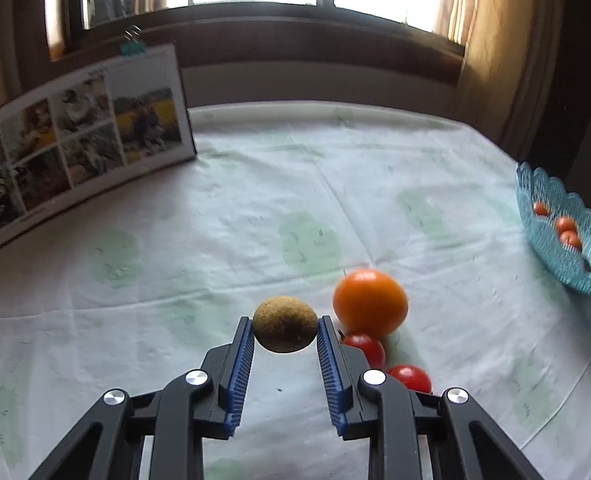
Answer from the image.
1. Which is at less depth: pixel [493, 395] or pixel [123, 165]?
pixel [493, 395]
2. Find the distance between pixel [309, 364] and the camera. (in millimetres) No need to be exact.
144 mm
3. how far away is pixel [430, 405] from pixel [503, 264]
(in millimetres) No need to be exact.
219 mm
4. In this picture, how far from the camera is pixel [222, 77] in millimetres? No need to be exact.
566 mm
